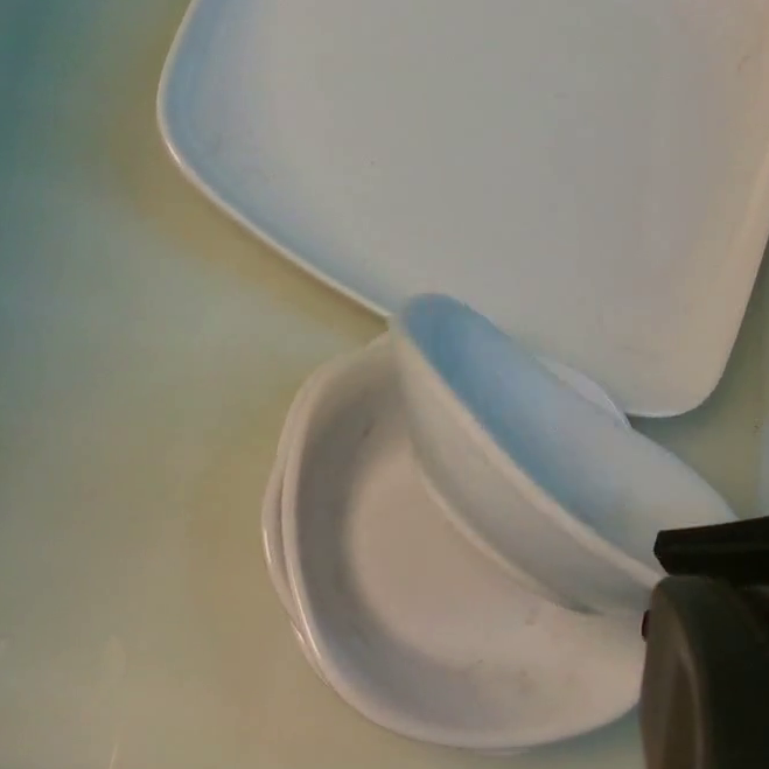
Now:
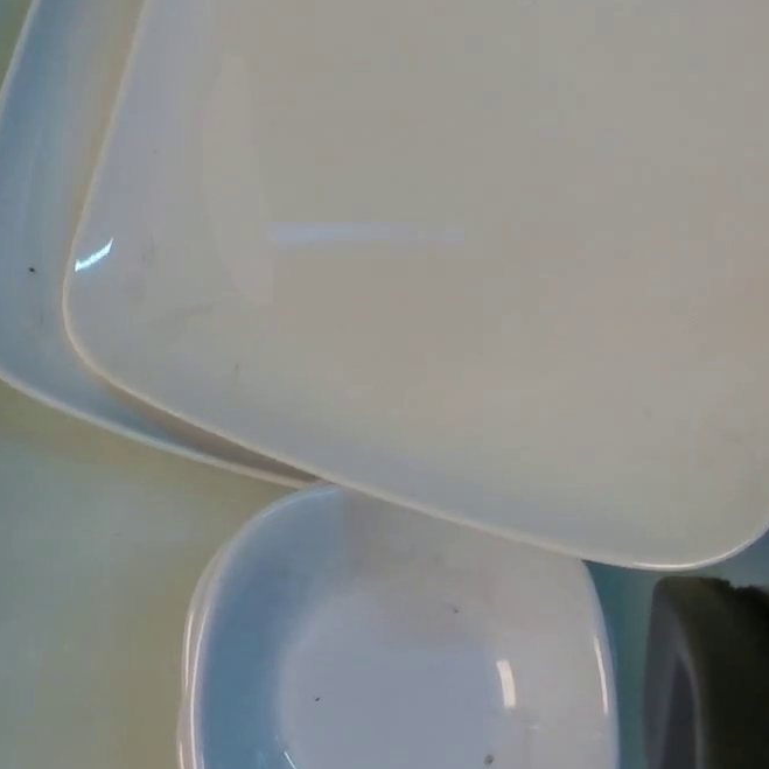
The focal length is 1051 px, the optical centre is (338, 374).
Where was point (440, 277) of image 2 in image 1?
[543, 198]
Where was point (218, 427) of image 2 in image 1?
[326, 276]
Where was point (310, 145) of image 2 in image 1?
[448, 60]
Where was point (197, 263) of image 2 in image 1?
[331, 136]
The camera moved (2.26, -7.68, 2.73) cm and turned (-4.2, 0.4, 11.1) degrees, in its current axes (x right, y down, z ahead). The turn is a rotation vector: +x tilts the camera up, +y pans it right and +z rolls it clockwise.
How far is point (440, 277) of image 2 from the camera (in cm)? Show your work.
In image 1: (543, 198)
Lens distortion: small
With the camera's turn undone = (543, 198) rotated by (4.2, -0.4, -11.1) degrees = (493, 82)
Parallax in y = 82 - 277 = -195 px
Pixels from centre = 82 - 374 = -292 px
Depth = (focal length × move down - pixels from centre × move ahead) / parallax = (1051 × (-7.68) - (-292) × 2.73) / (-195) = (-8071.68 - (-797.16)) / (-195) = -7274.52 / (-195) = 37.3 cm
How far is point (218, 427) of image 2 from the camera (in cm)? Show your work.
In image 1: (326, 276)
Lens distortion: small
With the camera's turn undone = (326, 276) rotated by (4.2, -0.4, -11.1) degrees = (292, 203)
Parallax in y = 203 - 427 = -224 px
Pixels from centre = 203 - 374 = -171 px
Depth = (focal length × move down - pixels from centre × move ahead) / parallax = (1051 × (-7.68) - (-171) × 2.73) / (-224) = (-8071.68 - (-466.83)) / (-224) = -7604.85 / (-224) = 34.0 cm
